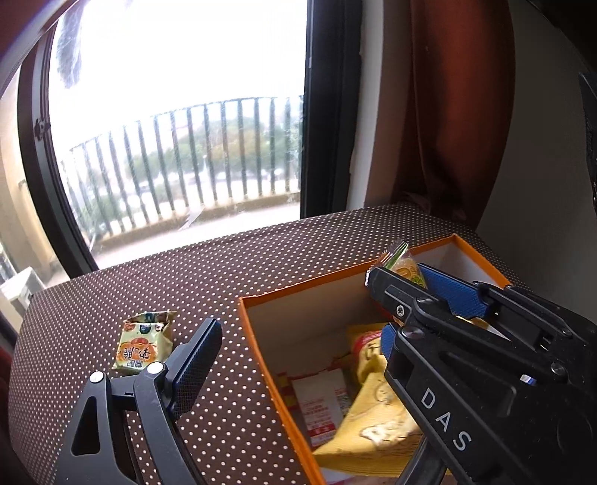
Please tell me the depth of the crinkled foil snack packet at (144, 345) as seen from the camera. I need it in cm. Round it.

Around 21 centimeters

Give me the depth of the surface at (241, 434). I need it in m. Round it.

Around 0.18 meters

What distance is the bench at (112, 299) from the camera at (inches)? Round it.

Around 11 inches

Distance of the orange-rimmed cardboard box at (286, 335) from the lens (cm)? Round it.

Around 24 centimeters

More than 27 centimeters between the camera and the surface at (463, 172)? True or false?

True

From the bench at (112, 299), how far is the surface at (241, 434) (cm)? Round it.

Around 31 centimeters

